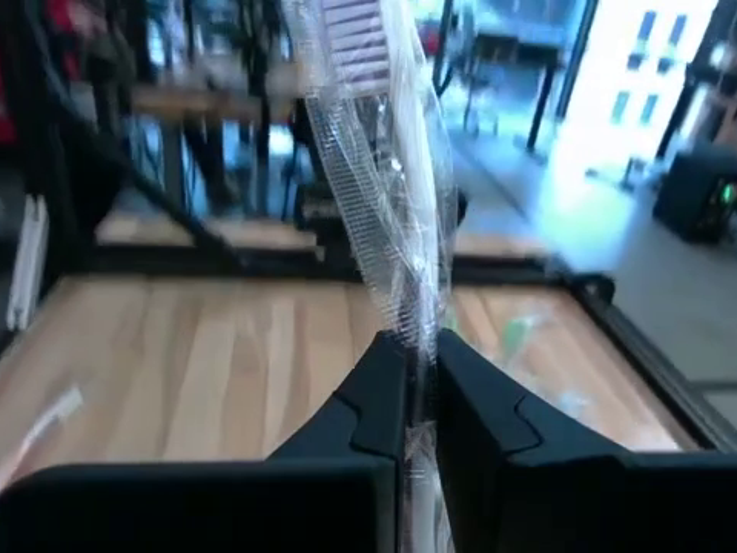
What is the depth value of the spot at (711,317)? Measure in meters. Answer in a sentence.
Looking through the camera, the spot at (711,317) is about 2.31 m away.
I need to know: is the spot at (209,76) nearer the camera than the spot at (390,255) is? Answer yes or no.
No.
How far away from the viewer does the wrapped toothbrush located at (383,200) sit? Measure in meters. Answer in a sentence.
The distance from the camera to the wrapped toothbrush located at (383,200) is 0.10 m.
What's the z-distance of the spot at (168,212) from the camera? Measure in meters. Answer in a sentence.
The depth at the spot at (168,212) is 0.63 m.
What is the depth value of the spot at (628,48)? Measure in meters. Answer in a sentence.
The camera is separated from the spot at (628,48) by 4.32 m.
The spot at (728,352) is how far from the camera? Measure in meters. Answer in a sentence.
The camera is separated from the spot at (728,352) by 2.09 m.
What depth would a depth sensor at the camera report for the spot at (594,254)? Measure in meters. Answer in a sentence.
The distance from the camera to the spot at (594,254) comes out to 2.70 m.
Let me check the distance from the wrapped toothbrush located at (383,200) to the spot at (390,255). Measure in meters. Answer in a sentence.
The straight-line distance between the wrapped toothbrush located at (383,200) and the spot at (390,255) is 0.01 m.
